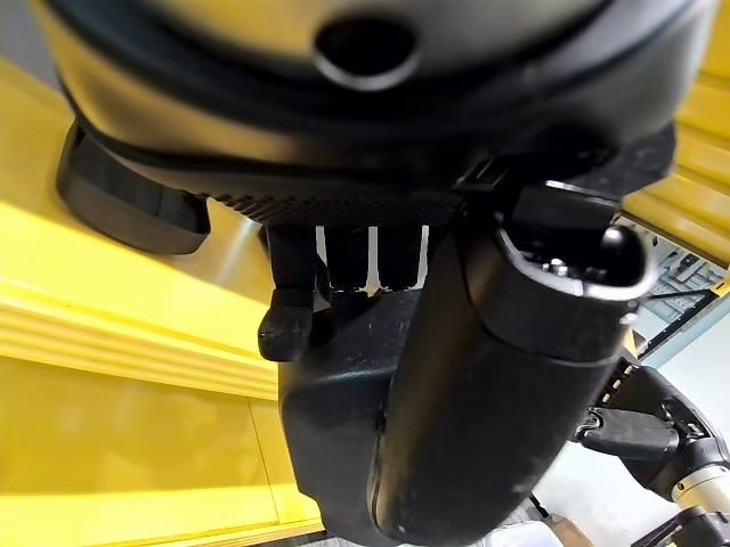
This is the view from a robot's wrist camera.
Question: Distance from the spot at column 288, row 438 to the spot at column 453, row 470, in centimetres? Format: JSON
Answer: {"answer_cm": 6.9}

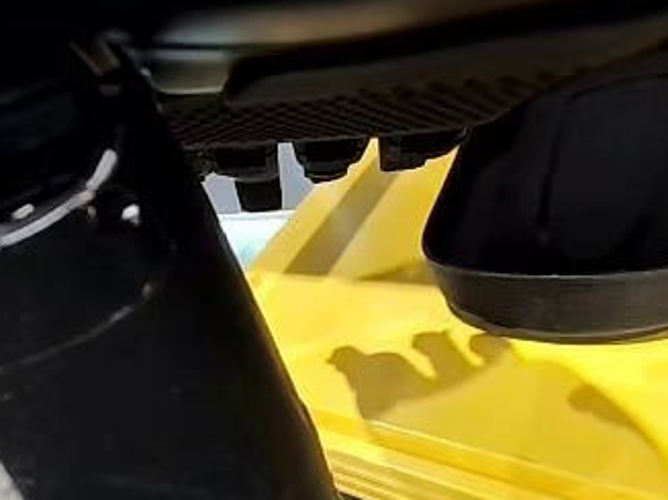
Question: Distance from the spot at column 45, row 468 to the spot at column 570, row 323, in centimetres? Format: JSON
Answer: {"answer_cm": 27.4}

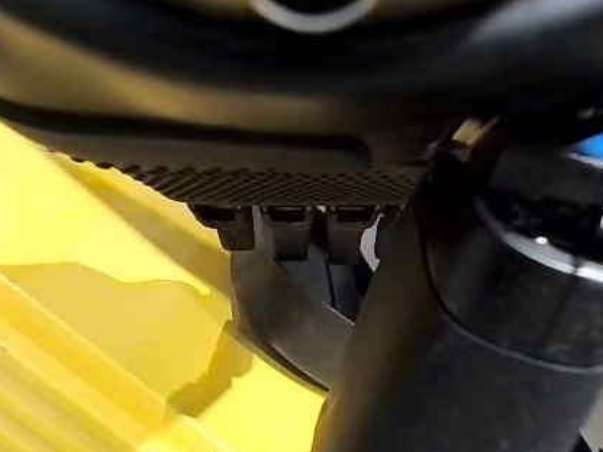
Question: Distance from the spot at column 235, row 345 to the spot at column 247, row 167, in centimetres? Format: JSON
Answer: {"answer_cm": 12.8}

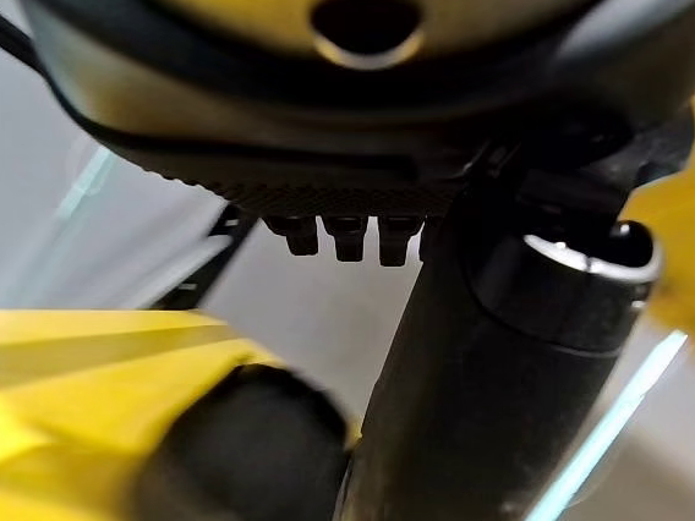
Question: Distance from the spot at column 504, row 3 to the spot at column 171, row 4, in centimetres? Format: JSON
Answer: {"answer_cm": 3.7}

